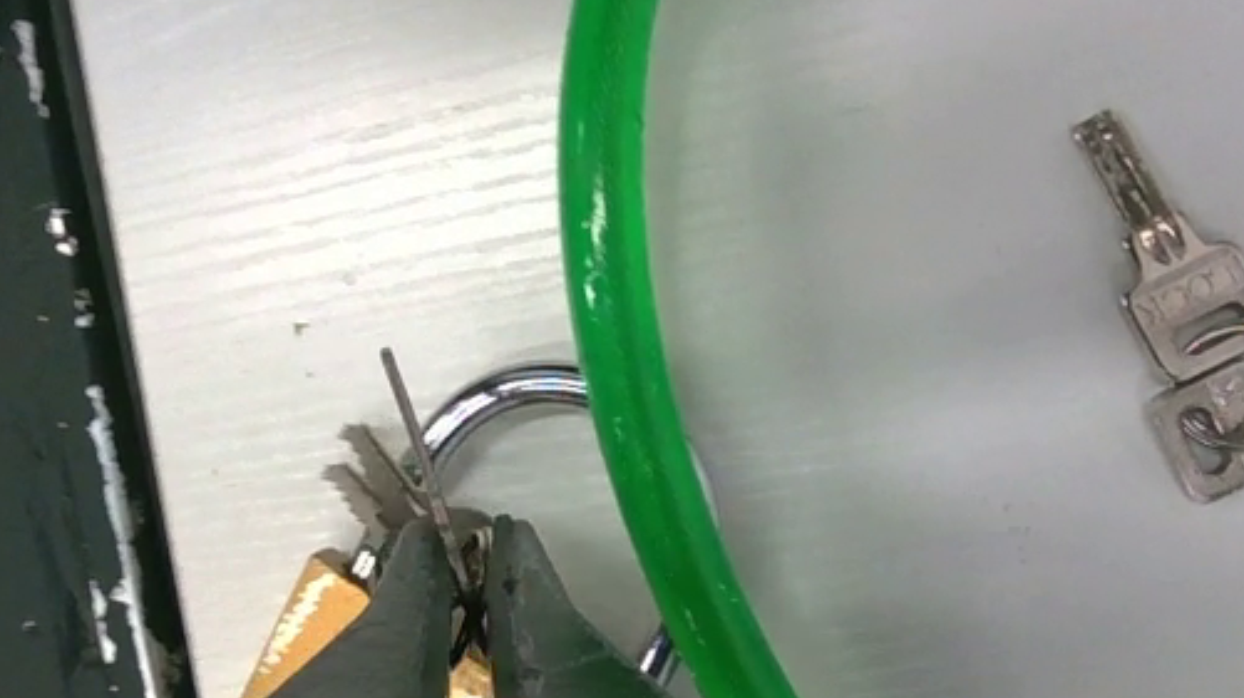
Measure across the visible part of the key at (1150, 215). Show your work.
Physical size ≈ 4.1 cm
Endpoints: (1099, 112), (1225, 363)
Apparent size = √((1225 - 1099)² + (363 - 112)²) = 281 px
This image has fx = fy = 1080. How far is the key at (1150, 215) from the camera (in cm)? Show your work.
Depth = focal length × physical size / apparent size = 1080 × 4.1 / 281 = 15.8 cm
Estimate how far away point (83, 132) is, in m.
0.199
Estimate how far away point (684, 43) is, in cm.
17.1
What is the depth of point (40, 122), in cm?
19.7
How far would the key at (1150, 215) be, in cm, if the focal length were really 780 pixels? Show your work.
Depth = focal length × physical size / apparent size = 780 × 4.1 / 281 = 11.4 cm
